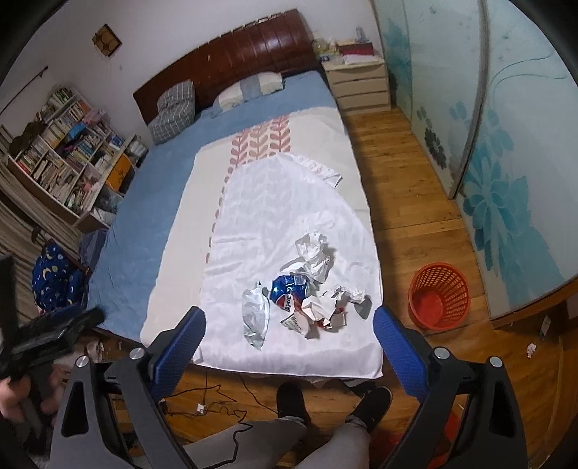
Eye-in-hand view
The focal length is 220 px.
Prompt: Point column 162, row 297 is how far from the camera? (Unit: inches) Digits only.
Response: 34.6

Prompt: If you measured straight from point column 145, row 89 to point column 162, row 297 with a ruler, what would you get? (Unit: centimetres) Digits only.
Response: 264.1

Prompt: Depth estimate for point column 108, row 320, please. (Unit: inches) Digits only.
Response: 38.6

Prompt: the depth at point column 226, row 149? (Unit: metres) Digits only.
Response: 1.282

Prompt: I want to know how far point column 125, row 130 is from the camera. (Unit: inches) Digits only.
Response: 91.8

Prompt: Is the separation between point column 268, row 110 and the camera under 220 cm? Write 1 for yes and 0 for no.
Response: 1

